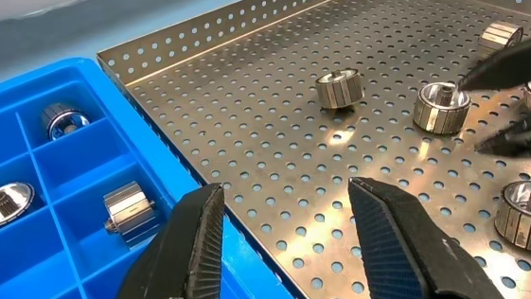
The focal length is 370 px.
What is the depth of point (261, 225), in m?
0.25
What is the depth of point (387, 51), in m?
0.39
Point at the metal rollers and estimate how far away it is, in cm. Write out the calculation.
Pixel: (338, 88)
Opposite edges: (318, 94), (361, 85)
Span in the image = √((361 - 318)² + (94 - 85)²) = 44 px
True span ≈ 3.5 cm
Depth = focal length × true span / span in the image = 370 × 3.5 / 44 = 29.4 cm
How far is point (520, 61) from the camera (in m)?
0.23
